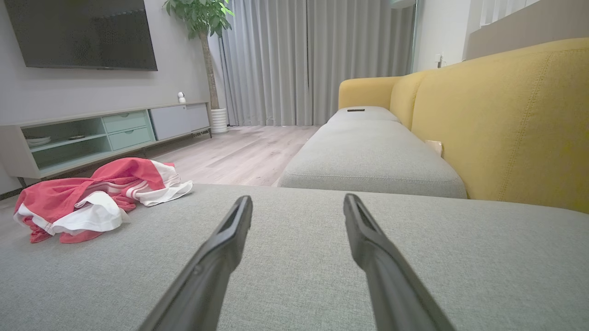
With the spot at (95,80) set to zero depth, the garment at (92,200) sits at -1.68 m.
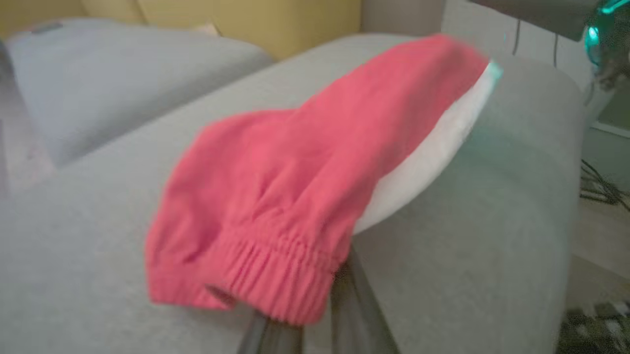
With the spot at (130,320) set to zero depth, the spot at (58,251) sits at 0.04 m.
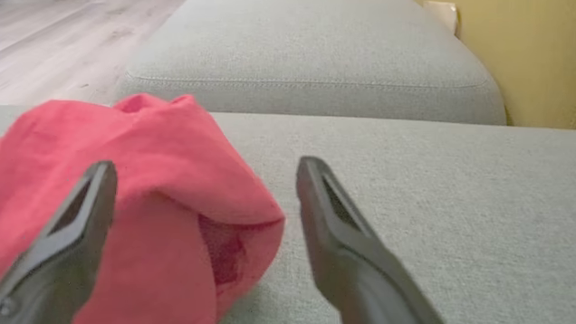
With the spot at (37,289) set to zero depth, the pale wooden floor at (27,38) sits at 1.88 m.
